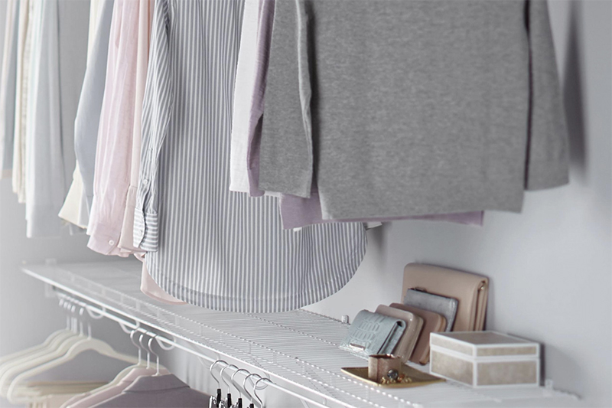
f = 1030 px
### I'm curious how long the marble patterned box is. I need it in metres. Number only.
0.19

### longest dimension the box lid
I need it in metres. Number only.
0.18

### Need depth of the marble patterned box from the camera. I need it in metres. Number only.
1.71

